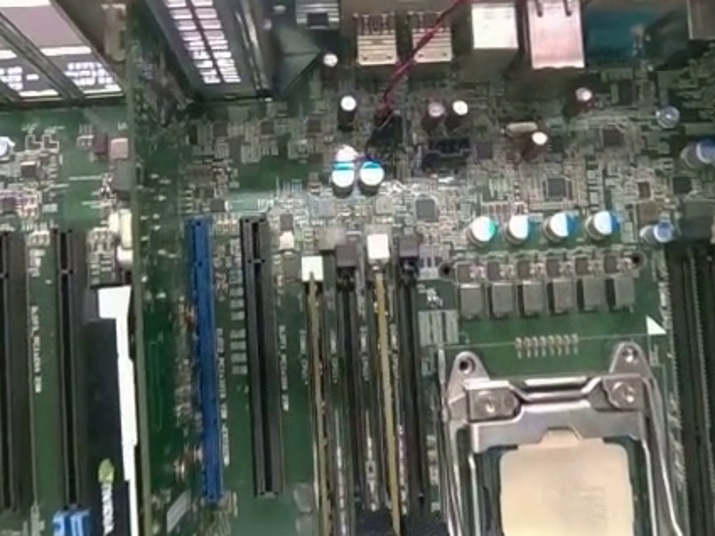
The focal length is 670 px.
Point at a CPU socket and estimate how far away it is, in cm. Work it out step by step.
Pixel: (562, 504)
Edges: (449, 491), (671, 477)
Apparent size = √((671 − 449)² + (491 − 477)²) = 222 px
Actual size ≈ 7.5 cm
Distance from the camera = focal length × actual size / apparent size = 670 × 7.5 / 222 = 22.6 cm
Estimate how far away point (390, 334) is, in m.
0.22
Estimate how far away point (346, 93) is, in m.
0.23
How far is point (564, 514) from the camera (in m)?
0.21
